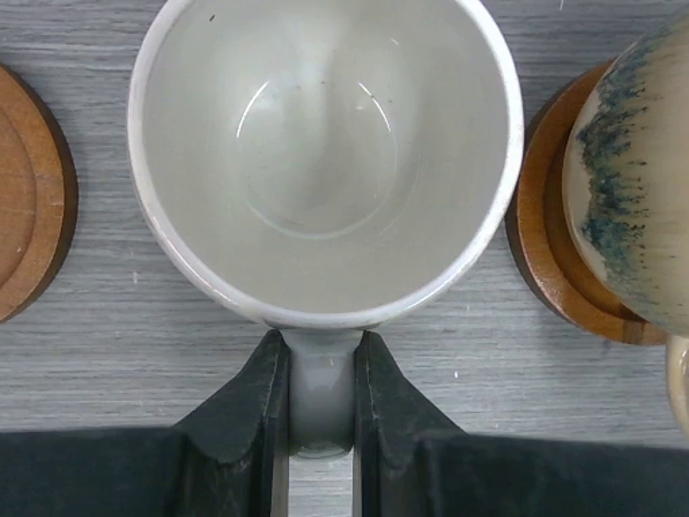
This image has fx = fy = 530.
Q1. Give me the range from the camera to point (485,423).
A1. Point (485,423) sits about 213 millimeters away.

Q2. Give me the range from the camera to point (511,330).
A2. Point (511,330) sits about 210 millimeters away.

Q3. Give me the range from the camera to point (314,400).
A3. Point (314,400) sits about 116 millimeters away.

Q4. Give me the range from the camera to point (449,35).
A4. Point (449,35) sits about 117 millimeters away.

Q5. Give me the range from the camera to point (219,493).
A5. Point (219,493) sits about 46 millimeters away.

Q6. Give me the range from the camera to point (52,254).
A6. Point (52,254) sits about 182 millimeters away.

